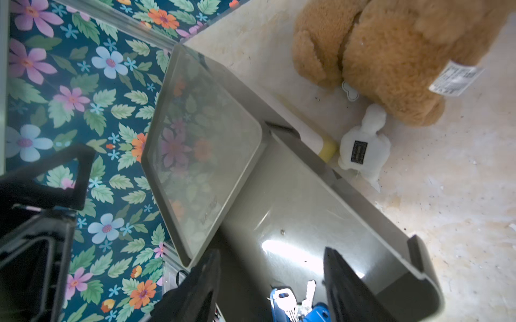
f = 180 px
### Which is closer to the end-of-arm tool, the brown teddy bear or the keys?
the keys

### How far are you from the small white soft toy? Measure from the fingertips. A rough figure will do.
Around 22 cm to the small white soft toy.

